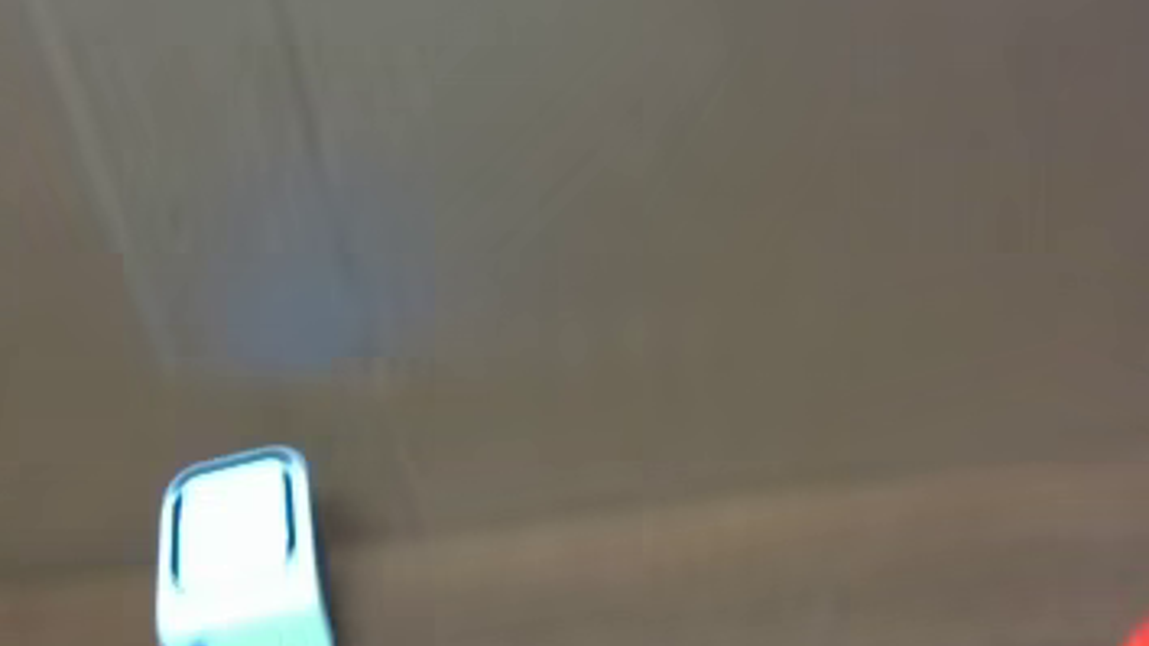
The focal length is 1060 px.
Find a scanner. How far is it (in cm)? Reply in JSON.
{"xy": [248, 582], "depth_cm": 57.1}
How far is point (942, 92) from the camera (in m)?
0.536
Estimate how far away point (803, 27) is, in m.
0.535
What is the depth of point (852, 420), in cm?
62.0
